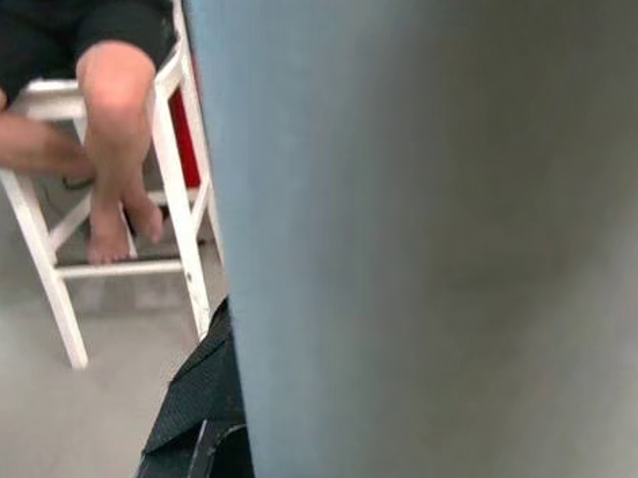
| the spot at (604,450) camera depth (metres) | 0.056 |
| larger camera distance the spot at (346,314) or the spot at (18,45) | spot at (18,45) |
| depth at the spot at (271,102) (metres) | 0.049 |
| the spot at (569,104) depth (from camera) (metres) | 0.042 |
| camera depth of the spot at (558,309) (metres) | 0.049 |
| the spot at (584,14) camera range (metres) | 0.040 |
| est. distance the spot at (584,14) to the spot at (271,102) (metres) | 0.027 |
